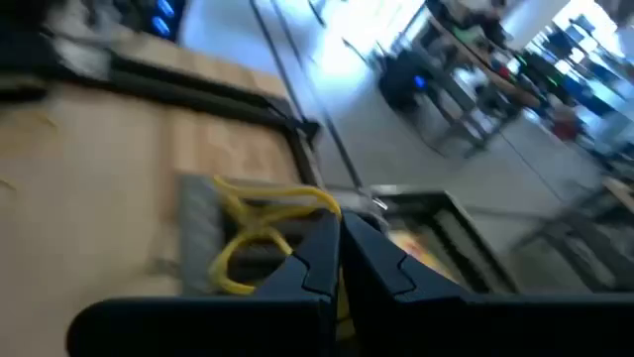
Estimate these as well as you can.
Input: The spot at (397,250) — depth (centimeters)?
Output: Around 7.8 centimeters.
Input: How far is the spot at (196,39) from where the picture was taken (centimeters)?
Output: It's roughly 228.5 centimeters from the lens.
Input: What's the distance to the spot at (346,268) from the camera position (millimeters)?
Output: Roughly 94 millimeters from the viewpoint.
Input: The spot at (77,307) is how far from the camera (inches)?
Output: 10.2 inches.
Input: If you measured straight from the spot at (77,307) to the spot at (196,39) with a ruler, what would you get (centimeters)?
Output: Best guess: 238.7 centimeters.
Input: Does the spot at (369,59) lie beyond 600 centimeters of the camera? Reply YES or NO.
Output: NO
